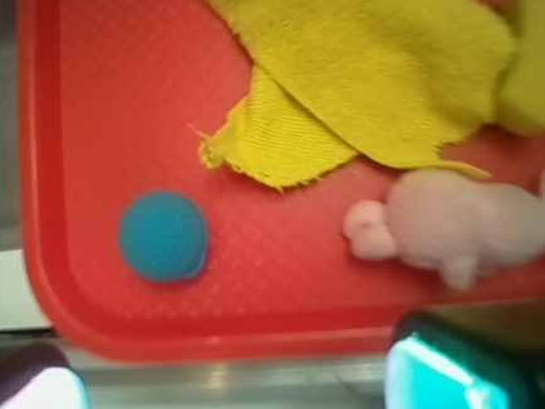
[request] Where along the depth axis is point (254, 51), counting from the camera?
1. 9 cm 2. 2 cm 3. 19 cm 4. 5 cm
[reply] 3.
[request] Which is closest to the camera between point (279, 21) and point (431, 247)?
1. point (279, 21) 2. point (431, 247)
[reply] 2.
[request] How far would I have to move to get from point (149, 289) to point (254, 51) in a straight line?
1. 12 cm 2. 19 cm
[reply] 1.
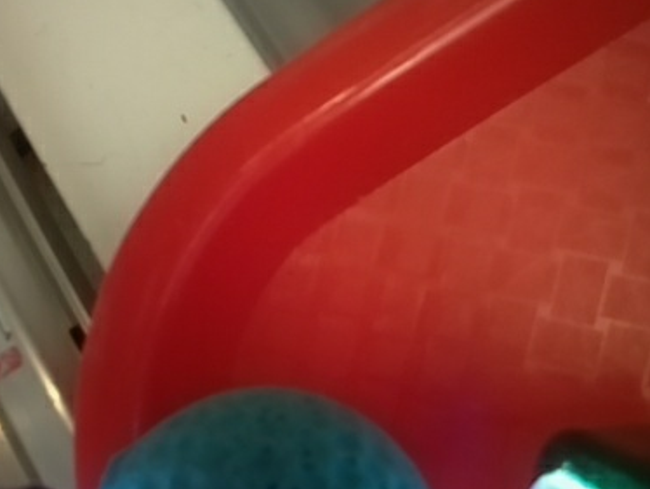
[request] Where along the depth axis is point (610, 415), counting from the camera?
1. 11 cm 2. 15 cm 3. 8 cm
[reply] 3.
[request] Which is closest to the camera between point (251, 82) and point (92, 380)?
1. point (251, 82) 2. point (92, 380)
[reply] 2.
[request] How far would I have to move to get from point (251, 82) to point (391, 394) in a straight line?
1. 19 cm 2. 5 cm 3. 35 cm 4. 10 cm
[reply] 2.
